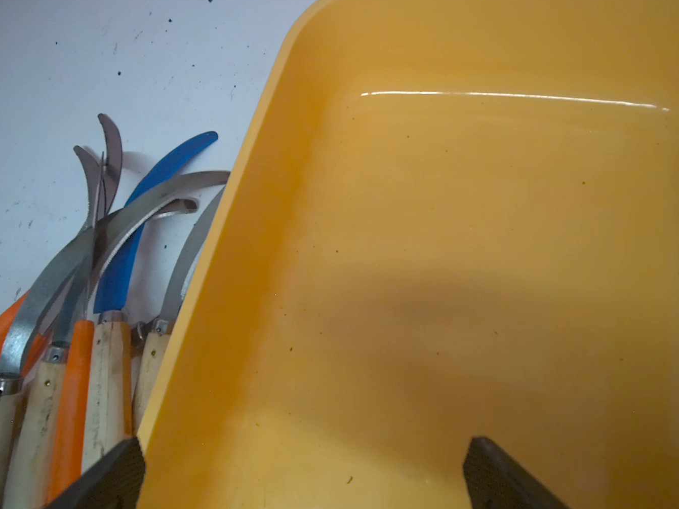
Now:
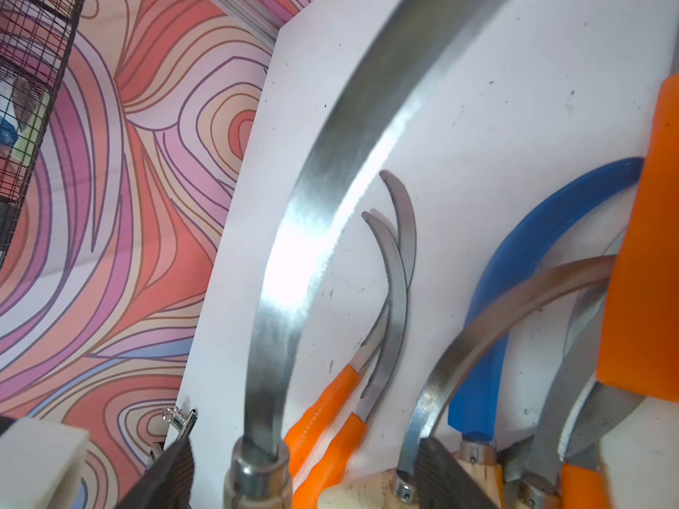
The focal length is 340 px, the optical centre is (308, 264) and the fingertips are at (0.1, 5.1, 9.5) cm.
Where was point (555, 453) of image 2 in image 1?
[179, 295]
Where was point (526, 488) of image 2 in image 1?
[157, 322]
